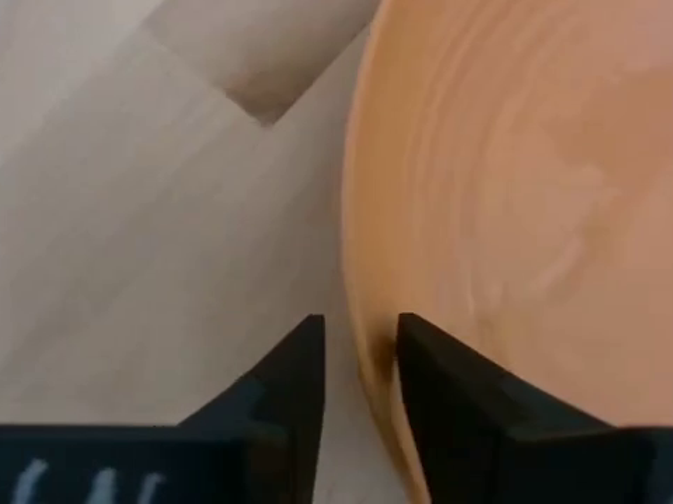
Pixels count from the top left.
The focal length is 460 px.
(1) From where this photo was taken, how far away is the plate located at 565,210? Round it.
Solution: Roughly 0.12 m
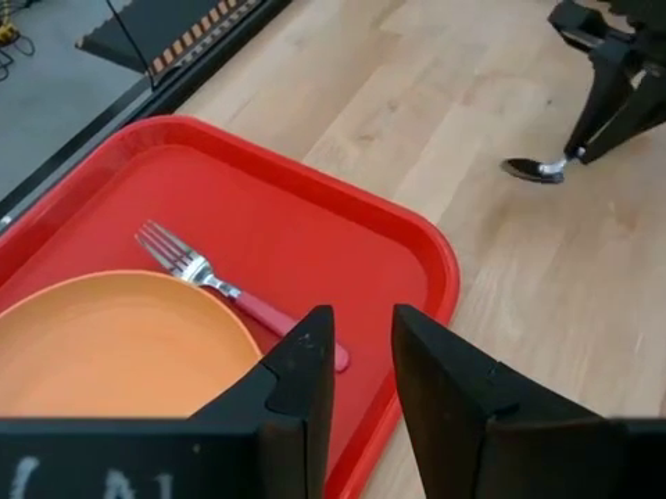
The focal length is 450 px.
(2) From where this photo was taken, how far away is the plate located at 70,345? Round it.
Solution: Roughly 0.33 m
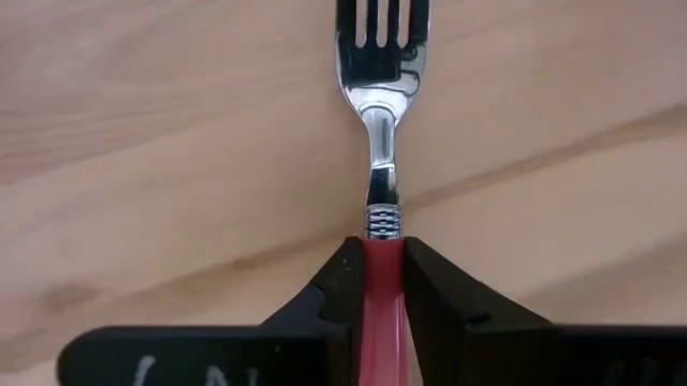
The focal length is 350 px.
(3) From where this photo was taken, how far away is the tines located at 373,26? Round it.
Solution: Roughly 0.12 m
